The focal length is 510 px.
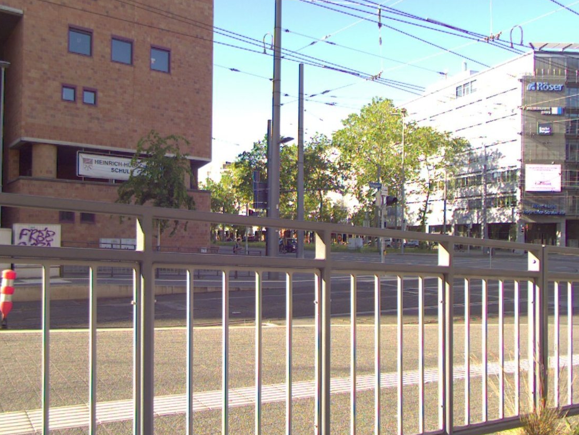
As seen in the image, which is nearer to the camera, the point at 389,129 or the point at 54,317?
the point at 54,317

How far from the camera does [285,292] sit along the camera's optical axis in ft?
39.9

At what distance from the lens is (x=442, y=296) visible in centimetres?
1253

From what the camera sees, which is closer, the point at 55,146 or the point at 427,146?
the point at 55,146

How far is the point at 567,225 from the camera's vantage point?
244ft

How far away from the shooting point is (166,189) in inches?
1015

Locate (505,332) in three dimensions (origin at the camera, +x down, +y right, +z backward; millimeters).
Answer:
(1357, 2620, -6638)

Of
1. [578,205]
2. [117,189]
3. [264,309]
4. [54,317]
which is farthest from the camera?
[578,205]

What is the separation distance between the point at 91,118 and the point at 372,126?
45.2 meters

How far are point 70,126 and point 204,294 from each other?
67.6 feet

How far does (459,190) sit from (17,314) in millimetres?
77922

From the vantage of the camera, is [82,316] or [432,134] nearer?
[82,316]

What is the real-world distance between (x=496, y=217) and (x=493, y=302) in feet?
217

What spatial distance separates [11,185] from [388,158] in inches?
1891

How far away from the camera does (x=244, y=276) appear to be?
16.2 meters

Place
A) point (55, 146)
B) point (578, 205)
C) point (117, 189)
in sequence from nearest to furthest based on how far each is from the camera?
point (117, 189), point (55, 146), point (578, 205)

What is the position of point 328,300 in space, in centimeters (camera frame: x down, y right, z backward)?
(171, 80, -1116)

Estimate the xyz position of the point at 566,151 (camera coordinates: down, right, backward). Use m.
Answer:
(-8.54, 37.02, -74.56)

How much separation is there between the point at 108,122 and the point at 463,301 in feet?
80.2

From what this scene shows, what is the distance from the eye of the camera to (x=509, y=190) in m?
71.1

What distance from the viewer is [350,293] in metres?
12.8

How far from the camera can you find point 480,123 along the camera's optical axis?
7642cm

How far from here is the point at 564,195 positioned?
71.3 metres
